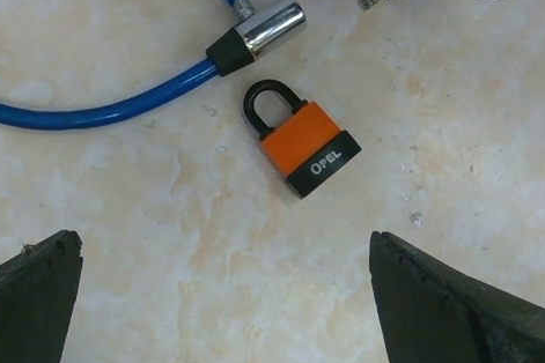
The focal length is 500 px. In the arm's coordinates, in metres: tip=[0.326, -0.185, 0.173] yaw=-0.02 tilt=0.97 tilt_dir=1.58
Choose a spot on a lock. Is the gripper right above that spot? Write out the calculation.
Lock: at (308, 147)
Going straight down, the gripper lands at: (234, 238)
Offset right in the image ~ 0.043 m
Offset up in the image ~ 0.053 m
Image right, in the arm's axes = (cos(yaw), sin(yaw)) = (cos(-0.02), sin(-0.02)) = (1.000, -0.020)
Image up, in the arm's axes = (-sin(yaw), cos(yaw)) = (0.020, 1.000)
Move = offset right * image right + offset up * image up = 0.043 * (1.000, -0.020) + 0.053 * (0.020, 1.000) = (0.044, 0.052) m
New position = tip + move = (0.326, -0.185) + (0.044, 0.052) = (0.370, -0.133) m
Distance to move = sqrt(0.044**2 + 0.052**2) = 0.068 m
Lined up (within 0.02 m)? 0.068 >= 0.02, so no
